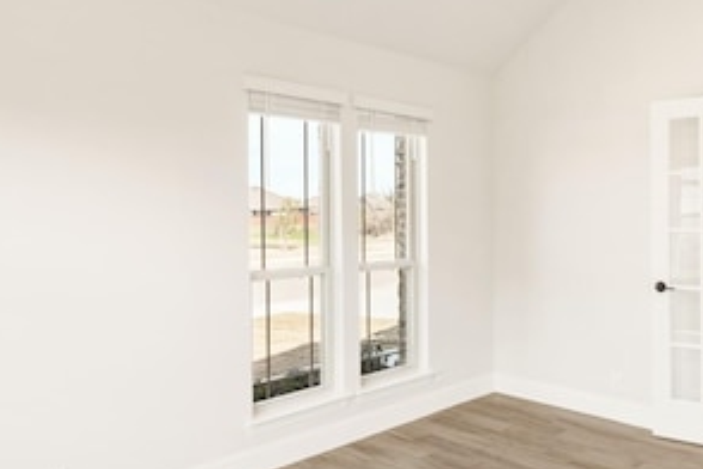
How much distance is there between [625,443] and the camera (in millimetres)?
3859

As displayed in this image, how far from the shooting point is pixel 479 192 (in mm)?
5096

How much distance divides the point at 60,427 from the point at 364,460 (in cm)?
162

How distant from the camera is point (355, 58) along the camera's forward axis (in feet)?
14.1

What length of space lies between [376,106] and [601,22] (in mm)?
1725

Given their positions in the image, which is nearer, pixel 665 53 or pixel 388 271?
pixel 665 53

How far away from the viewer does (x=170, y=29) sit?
11.7 ft

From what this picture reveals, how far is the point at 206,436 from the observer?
3762 mm

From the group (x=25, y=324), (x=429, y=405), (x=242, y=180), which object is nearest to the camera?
(x=25, y=324)

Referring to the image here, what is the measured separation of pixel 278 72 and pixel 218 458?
2.20 m

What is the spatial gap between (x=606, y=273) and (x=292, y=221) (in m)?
2.20

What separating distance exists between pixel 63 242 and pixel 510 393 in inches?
131

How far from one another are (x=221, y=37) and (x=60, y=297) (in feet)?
5.11

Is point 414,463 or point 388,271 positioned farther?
point 388,271

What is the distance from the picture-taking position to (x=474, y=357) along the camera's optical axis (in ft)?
16.6

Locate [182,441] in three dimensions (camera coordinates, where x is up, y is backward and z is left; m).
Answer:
(-1.07, -3.68, 0.82)

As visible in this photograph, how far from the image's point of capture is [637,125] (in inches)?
162

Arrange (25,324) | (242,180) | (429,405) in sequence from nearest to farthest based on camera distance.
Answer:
(25,324) → (242,180) → (429,405)

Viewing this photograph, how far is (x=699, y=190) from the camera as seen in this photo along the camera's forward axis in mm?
3677

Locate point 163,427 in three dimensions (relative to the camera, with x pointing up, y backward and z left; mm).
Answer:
(-977, -3620, 901)

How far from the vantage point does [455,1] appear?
4.16m

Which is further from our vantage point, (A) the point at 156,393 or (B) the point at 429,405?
(B) the point at 429,405

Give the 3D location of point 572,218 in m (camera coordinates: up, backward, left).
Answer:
(0.12, -4.55, -1.66)
